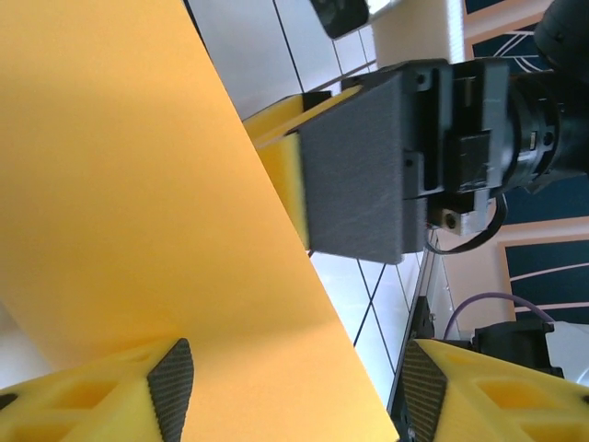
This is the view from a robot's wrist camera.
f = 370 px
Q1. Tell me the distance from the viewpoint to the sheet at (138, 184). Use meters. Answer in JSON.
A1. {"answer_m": 0.084}

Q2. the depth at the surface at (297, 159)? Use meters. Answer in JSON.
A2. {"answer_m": 0.104}

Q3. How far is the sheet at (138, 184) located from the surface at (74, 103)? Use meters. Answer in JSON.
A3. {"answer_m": 0.021}

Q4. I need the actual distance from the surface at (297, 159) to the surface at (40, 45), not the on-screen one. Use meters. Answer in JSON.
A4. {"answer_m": 0.063}

